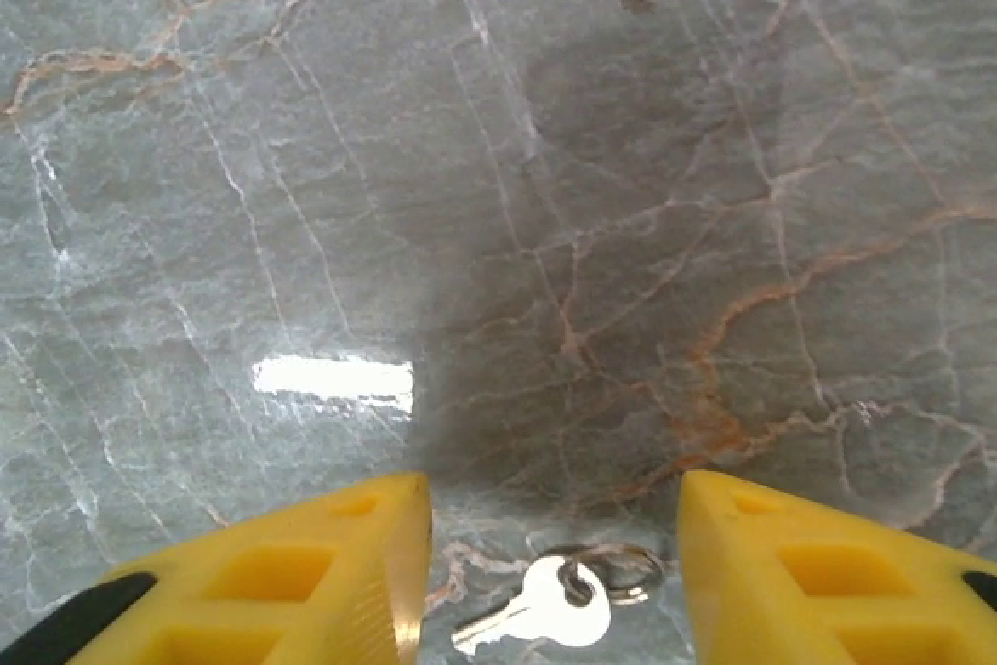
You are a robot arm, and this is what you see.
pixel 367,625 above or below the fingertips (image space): below
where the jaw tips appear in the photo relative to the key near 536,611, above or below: above
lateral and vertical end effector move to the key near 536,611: 0 centimetres to the left, then 3 centimetres down
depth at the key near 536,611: 11 centimetres
